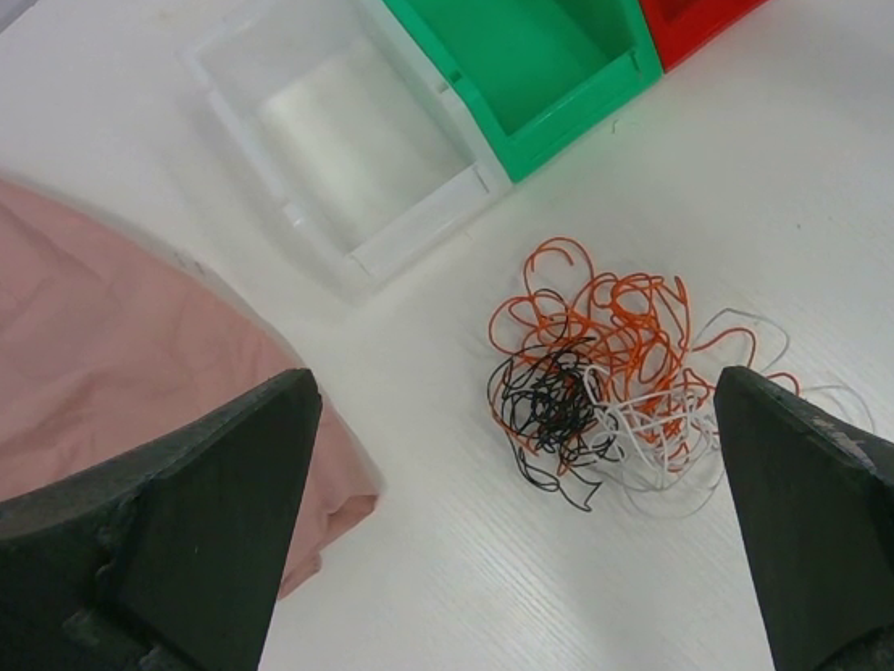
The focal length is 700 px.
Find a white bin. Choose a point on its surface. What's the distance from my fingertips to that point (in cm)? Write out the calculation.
Where the fingertips would meet: pixel (515, 378), depth ≈ 14.9 cm
White bin: pixel (349, 123), depth ≈ 48.5 cm
Ahead = object depth − fingertip depth = 48.5 − 14.9 = 33.6 cm
Right of the fingertips ≈ -12.0 cm
Down from the fingertips ≈ -13.5 cm
Total distance = √(ahead² + right² + down²) = √(33.6² + (-12.0)² + (-13.5)²) = 38.1 cm
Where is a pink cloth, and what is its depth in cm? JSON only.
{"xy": [36, 349], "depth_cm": 42.7}
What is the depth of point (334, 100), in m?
0.489
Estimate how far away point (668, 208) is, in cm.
45.7
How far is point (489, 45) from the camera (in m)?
0.488
